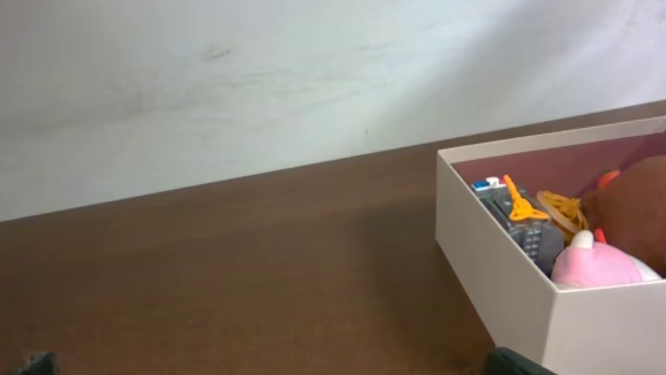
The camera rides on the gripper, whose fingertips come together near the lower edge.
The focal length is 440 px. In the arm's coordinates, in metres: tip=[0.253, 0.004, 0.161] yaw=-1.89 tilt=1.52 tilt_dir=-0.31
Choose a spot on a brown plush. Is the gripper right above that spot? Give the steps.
Brown plush: pixel (646, 210)
Spot straight below the gripper: below the picture
Gap right in the picture ≈ 0.243 m
Gap up in the picture ≈ 0.199 m
Picture right, in the arm's axes = (cos(yaw), sin(yaw)) = (cos(-1.89), sin(-1.89)) = (-0.314, -0.949)
Picture up, in the arm's axes = (-sin(yaw), cos(yaw)) = (0.949, -0.314)
Move = gap right × picture right + gap up × picture up = 0.243 × (-0.314, -0.949) + 0.199 × (0.949, -0.314) = (0.113, -0.293) m
New position = tip + move = (0.253, 0.004) + (0.113, -0.293) = (0.366, -0.289) m
Distance to move = √(0.113² + (-0.293)²) = 0.314 m
Lined up (within 0.02 m)? 0.314 ≥ 0.02, so no
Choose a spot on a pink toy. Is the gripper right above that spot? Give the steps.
Pink toy: pixel (592, 265)
Spot straight below the gripper: below the picture
Gap right in the picture ≈ 0.189 m
Gap up in the picture ≈ 0.165 m
Picture right, in the arm's axes = (cos(yaw), sin(yaw)) = (cos(-1.89), sin(-1.89)) = (-0.314, -0.949)
Picture up, in the arm's axes = (-sin(yaw), cos(yaw)) = (0.949, -0.314)
Move = gap right × picture right + gap up × picture up = 0.189 × (-0.314, -0.949) + 0.165 × (0.949, -0.314) = (0.097, -0.231) m
New position = tip + move = (0.253, 0.004) + (0.097, -0.231) = (0.350, -0.227) m
Distance to move = √(0.097² + (-0.231)²) = 0.251 m
Lined up (within 0.02 m)? 0.251 ≥ 0.02, so no
